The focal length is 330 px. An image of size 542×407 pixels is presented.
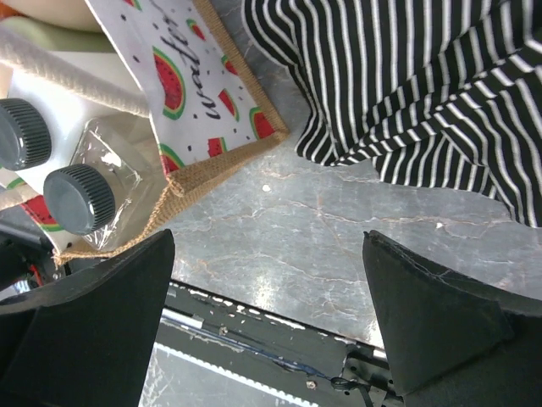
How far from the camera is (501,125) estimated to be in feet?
0.629

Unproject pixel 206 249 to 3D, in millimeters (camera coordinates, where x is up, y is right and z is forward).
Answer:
(-52, -75, 382)

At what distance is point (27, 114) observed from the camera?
0.529 ft

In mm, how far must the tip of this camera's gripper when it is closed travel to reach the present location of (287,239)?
190

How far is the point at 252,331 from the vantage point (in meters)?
0.402

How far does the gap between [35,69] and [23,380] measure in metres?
0.104

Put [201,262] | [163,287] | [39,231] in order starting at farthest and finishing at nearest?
1. [39,231]
2. [201,262]
3. [163,287]

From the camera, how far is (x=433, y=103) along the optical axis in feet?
0.687

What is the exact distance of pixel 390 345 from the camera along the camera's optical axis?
11.7 centimetres

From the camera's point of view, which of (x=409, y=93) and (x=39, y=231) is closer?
(x=409, y=93)

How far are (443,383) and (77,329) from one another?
9.0 centimetres

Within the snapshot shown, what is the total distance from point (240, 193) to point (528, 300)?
0.279m

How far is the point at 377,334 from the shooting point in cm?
34.2

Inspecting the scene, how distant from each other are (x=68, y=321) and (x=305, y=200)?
256mm

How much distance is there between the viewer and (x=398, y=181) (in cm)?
26.8

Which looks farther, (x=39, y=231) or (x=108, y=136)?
(x=39, y=231)

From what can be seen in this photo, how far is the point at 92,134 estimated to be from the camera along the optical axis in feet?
0.539

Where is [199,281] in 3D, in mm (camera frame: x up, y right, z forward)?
(-94, -87, 405)

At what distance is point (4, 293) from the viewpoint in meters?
0.585

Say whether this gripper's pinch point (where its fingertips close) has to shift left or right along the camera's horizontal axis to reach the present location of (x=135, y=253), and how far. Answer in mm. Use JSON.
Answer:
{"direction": "left", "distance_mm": 45}

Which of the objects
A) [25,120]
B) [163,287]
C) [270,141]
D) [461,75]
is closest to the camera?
[163,287]

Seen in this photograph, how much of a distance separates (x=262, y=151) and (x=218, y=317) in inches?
9.81

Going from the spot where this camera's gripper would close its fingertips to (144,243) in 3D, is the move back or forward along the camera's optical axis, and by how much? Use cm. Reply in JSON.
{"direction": "back", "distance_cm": 2.5}

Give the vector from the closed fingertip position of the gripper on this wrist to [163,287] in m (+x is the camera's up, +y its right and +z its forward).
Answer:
(-0.017, -0.042, -0.013)

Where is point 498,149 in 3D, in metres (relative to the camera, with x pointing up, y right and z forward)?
(0.033, 0.138, 0.198)

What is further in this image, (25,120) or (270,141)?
(270,141)

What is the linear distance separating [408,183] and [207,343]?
1.078 feet
